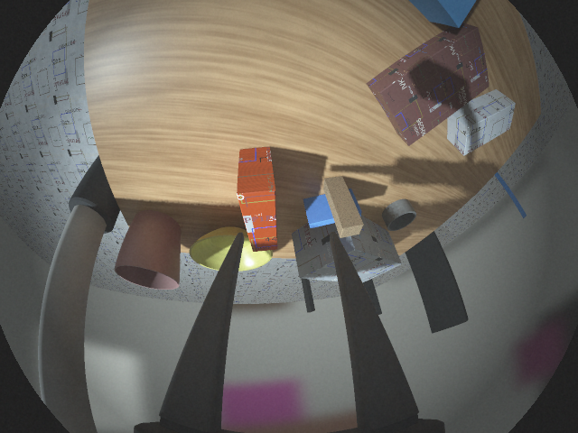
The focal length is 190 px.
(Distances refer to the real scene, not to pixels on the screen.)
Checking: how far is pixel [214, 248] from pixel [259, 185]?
0.209 meters.
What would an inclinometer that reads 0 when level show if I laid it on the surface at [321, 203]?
90 deg.
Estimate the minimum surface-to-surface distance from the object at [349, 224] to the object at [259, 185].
0.063 meters.
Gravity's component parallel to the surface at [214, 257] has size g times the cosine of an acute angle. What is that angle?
45 deg.
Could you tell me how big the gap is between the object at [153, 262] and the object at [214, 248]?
0.013 meters.
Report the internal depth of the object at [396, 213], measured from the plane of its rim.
0.023 meters.
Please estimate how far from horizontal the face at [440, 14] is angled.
90 deg.
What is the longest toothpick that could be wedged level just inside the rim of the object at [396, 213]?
0.052 meters.
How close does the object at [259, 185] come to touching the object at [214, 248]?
0.011 meters.
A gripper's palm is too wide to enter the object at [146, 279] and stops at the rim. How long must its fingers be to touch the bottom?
0.084 meters.
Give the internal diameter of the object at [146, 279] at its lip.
0.093 meters.
